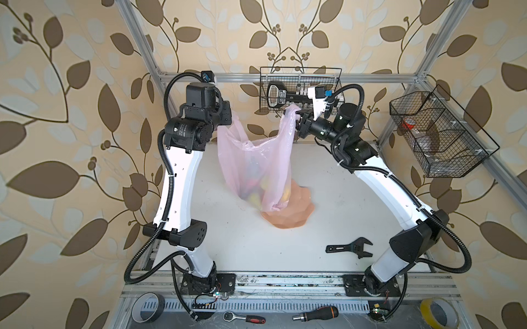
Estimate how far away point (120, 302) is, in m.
0.728
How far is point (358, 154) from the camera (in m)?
0.520
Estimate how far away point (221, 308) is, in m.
0.717
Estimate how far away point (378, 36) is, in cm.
81.1
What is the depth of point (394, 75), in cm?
93.0
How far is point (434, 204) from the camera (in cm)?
86.1
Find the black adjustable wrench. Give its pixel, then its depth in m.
(357, 245), 0.834 m
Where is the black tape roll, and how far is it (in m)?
(146, 307), 0.717 m
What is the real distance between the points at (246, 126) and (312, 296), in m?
0.880
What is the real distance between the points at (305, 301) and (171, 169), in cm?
65.9
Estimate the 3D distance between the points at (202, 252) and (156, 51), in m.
0.840
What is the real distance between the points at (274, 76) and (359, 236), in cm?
79.0
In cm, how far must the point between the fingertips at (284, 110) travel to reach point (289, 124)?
5.3
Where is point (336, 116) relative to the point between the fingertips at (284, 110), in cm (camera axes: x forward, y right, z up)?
-10.6, 12.8, -4.2
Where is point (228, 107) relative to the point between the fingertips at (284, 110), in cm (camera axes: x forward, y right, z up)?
-5.7, -16.3, -0.5
